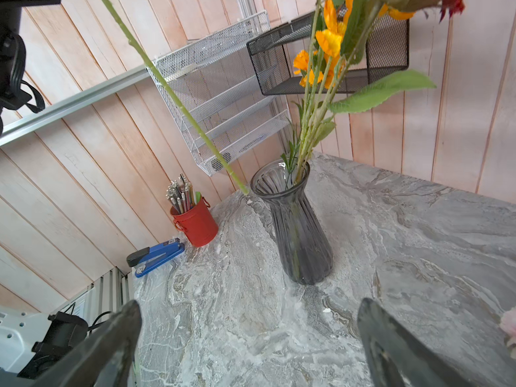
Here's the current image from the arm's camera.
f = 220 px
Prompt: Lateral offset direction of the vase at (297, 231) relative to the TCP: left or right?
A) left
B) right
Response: B) right

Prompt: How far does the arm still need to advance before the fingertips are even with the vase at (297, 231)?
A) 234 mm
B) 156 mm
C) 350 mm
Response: A) 234 mm

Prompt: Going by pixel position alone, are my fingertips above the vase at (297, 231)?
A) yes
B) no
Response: B) no

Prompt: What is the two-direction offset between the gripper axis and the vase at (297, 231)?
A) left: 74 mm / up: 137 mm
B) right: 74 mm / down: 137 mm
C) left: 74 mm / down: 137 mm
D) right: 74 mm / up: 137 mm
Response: B) right: 74 mm / down: 137 mm

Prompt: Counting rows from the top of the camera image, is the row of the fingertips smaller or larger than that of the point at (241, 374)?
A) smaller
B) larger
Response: A) smaller

